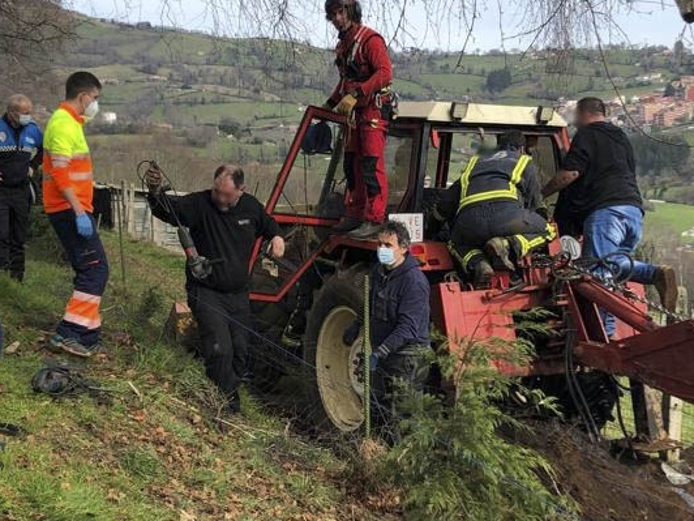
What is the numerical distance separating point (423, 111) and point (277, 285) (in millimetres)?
1954

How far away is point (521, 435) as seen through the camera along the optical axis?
5.86m

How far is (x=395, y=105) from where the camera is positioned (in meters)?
5.94

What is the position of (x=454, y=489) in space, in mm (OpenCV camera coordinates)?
(547, 1168, 4354)

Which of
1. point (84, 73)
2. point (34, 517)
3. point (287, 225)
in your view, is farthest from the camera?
point (287, 225)

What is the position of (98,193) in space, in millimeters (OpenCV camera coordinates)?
(-5151, -1376, 17429)

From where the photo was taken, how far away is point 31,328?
611cm

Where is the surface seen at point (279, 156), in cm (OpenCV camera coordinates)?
(-61, -93, 768)

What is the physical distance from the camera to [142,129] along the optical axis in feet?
98.3

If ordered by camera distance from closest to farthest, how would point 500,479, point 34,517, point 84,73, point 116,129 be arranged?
1. point 34,517
2. point 500,479
3. point 84,73
4. point 116,129

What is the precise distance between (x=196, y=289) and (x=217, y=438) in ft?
4.25

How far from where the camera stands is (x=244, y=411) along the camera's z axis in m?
5.88

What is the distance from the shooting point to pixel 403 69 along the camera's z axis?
223 inches

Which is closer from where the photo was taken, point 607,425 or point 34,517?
point 34,517

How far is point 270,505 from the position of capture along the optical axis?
4386 millimetres

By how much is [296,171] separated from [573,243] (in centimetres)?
238

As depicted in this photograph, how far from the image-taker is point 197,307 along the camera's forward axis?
600 cm

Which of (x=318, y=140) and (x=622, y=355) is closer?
(x=622, y=355)

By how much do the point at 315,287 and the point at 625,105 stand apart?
3595 millimetres

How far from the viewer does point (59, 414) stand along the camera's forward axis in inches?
181

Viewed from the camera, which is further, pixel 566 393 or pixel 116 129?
pixel 116 129

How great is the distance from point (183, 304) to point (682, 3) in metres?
4.92

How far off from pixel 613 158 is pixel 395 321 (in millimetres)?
1976
